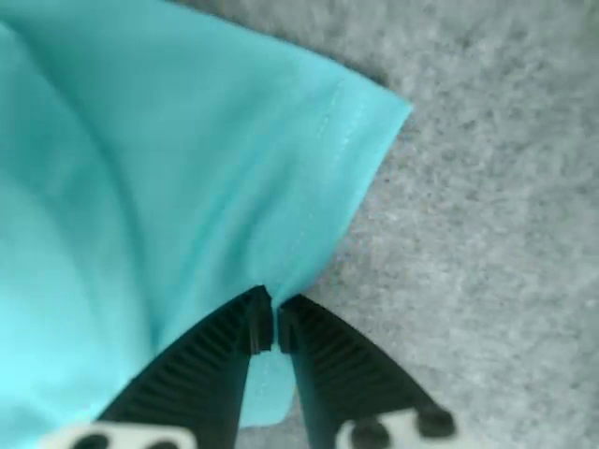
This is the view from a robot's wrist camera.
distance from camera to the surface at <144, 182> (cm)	11.7
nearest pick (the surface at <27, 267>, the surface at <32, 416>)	surface at <27, 267>
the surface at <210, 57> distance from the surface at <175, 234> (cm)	5.0
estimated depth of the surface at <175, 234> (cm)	12.3
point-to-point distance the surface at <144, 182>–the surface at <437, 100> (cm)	8.2
